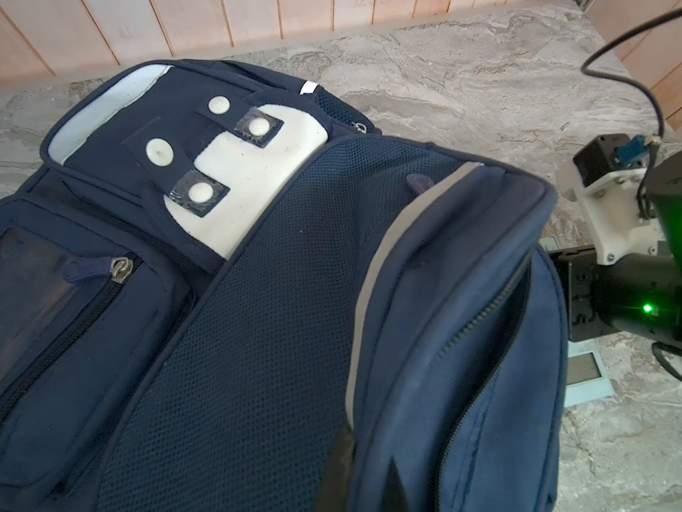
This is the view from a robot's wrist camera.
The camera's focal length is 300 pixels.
Query: Check whether the spot at 194,20 lies at a greater depth than the spot at 550,66.
(a) No
(b) Yes
Result: a
Query: How much extra distance from the camera does the spot at 437,21 have compared with the spot at 170,169?
(a) 245 mm
(b) 503 mm
Result: a
Query: What's the camera depth reading for the spot at 8,472?
(a) 162 mm
(b) 85 mm
Result: a
Query: Find the difference in distance from the camera, the spot at 354,38 versus the spot at 172,213.
(a) 222 mm
(b) 337 mm
Result: a
Query: What's the length of the vector from the spot at 170,169 to the spot at 172,213?
(a) 8 mm
(b) 17 mm
(c) 32 mm
Result: c
Query: What's the as-the-crow-flies distance from the spot at 550,66 to the spot at 194,20?
(a) 153 mm
(b) 278 mm
(c) 505 mm
Result: c
